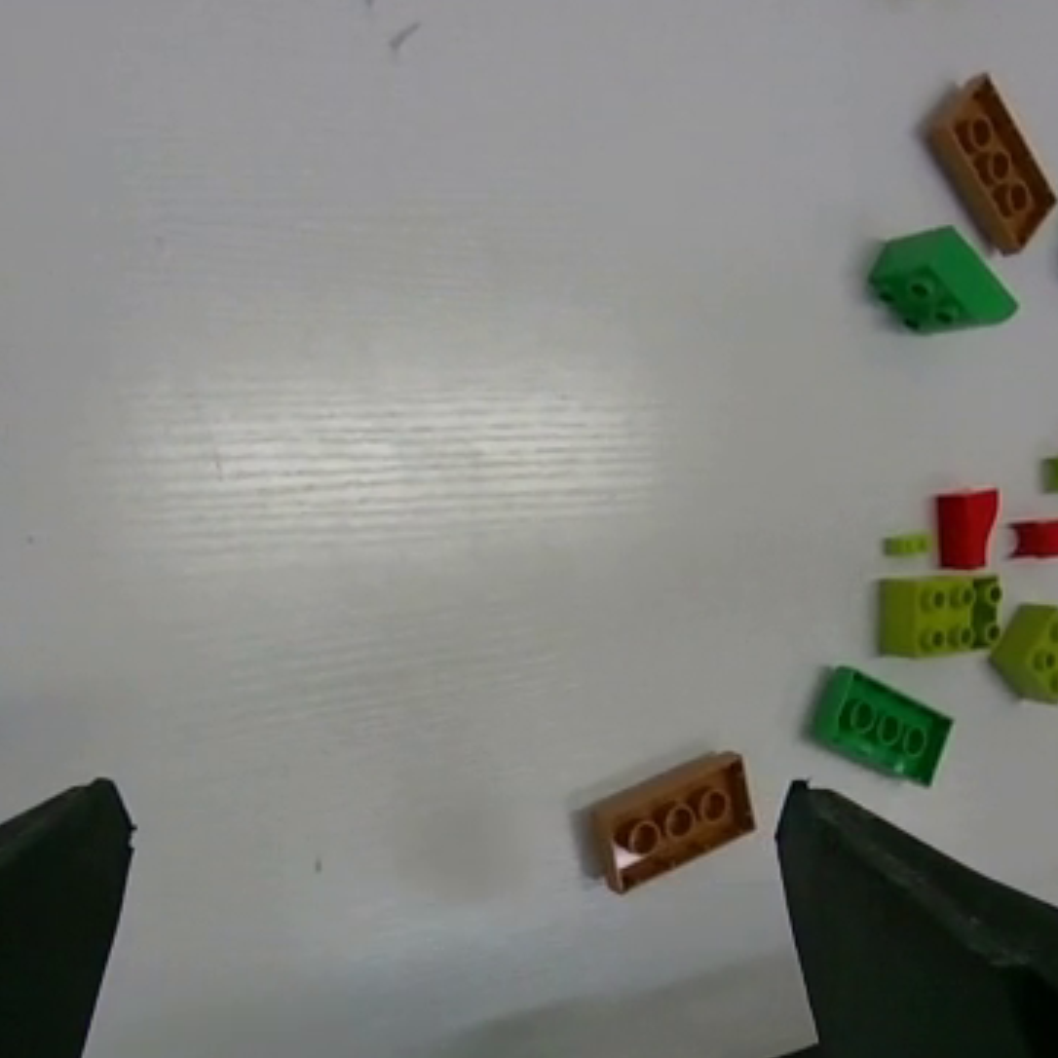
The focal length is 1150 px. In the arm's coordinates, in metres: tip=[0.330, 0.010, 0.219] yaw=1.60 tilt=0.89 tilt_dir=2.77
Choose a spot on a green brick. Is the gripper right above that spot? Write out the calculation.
Green brick: at (933, 282)
Where the gripper would land: (170, 688)
Offset right in the picture ≈ 0.277 m
Offset up in the picture ≈ 0.141 m
Picture right, in the arm's axes = (cos(yaw), sin(yaw)) = (cos(1.60), sin(1.60)) = (-0.029, 1.000)
Picture up, in the arm's axes = (-sin(yaw), cos(yaw)) = (-1.000, -0.029)
Move = offset right × picture right + offset up × picture up = 0.277 × (-0.029, 1.000) + 0.141 × (-1.000, -0.029) = (-0.149, 0.273) m
Target = tip + move = (0.330, 0.010) + (-0.149, 0.273) = (0.181, 0.283) m
Length of the move = √((-0.149)² + 0.273²) = 0.311 m
Lined up (within 0.02 m)? 0.311 ≥ 0.02, so no
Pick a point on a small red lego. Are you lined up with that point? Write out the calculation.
Small red lego: at (965, 515)
Where the gripper would land: (170, 688)
Offset right in the picture ≈ 0.316 m
Offset up in the picture ≈ 0.056 m
Picture right, in the arm's axes = (cos(yaw), sin(yaw)) = (cos(1.60), sin(1.60)) = (-0.029, 1.000)
Picture up, in the arm's axes = (-sin(yaw), cos(yaw)) = (-1.000, -0.029)
Move = offset right × picture right + offset up × picture up = 0.316 × (-0.029, 1.000) + 0.056 × (-1.000, -0.029) = (-0.065, 0.314) m
Target = tip + move = (0.330, 0.010) + (-0.065, 0.314) = (0.265, 0.324) m
Length of the move = √((-0.065)² + 0.314²) = 0.321 m
Lined up (within 0.02 m)? 0.321 ≥ 0.02, so no
